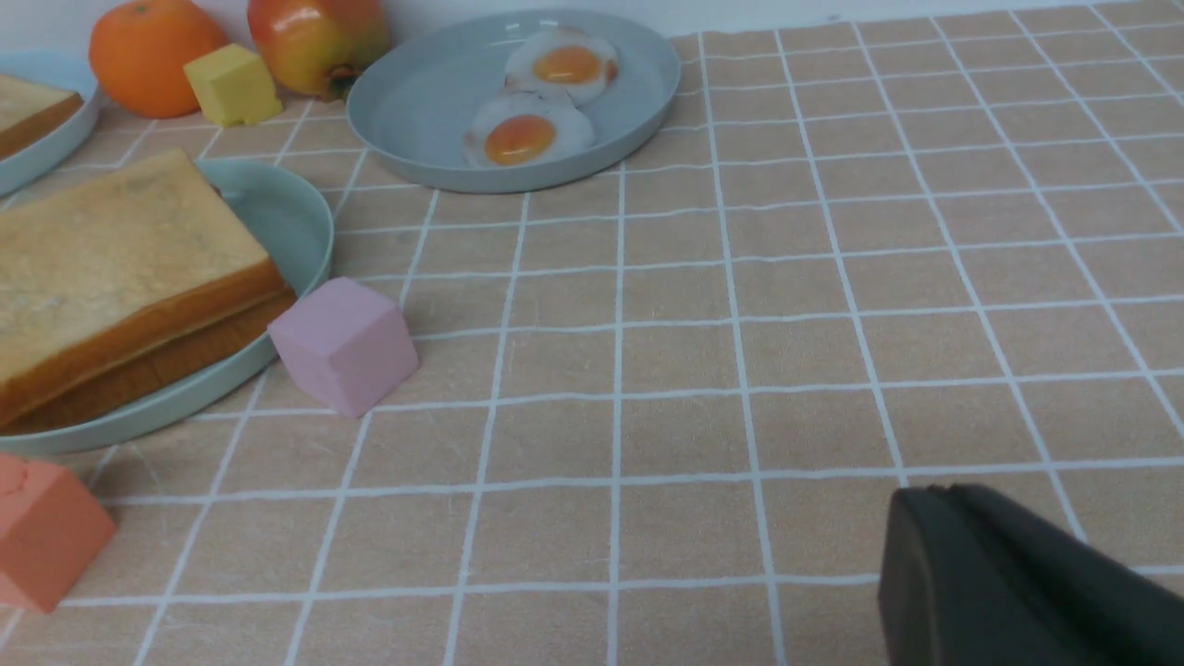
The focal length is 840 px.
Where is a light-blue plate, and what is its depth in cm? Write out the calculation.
Pixel: (421, 91)
Edge pixels: (357, 134), (680, 69)
Span in pixels = sqrt((680 - 357)**2 + (134 - 69)**2) = 329 px
Physical span ~ 18.5 cm
Depth = focal length * physical span / span in pixels = 840 * 18.5 / 329 = 47.2 cm
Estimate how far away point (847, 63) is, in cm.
49.6
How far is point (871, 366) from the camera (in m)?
0.318
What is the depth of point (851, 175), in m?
0.412
